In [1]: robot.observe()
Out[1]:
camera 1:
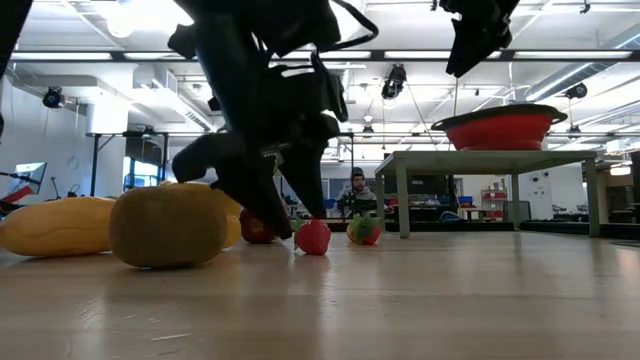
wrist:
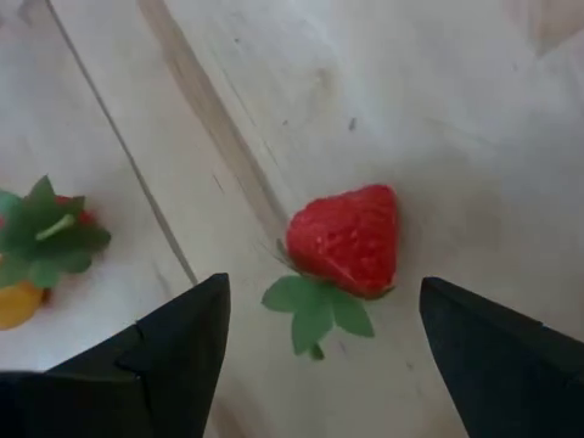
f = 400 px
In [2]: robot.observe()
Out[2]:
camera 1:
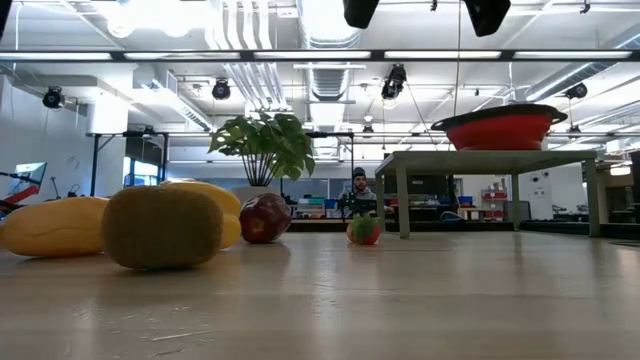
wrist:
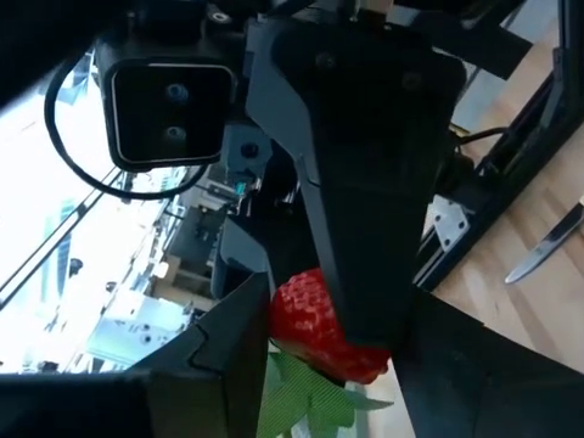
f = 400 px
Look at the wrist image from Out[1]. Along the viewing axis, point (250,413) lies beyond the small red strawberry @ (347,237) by 38 mm.
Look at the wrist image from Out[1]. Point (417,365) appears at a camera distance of 122 mm.
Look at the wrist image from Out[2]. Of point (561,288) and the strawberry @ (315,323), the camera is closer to the strawberry @ (315,323).
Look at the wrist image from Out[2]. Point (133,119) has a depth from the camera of 145 mm.
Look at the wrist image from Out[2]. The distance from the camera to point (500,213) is 459 mm.
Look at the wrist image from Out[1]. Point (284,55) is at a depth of 133 mm.
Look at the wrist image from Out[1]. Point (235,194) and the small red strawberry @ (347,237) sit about 53 mm from each other.
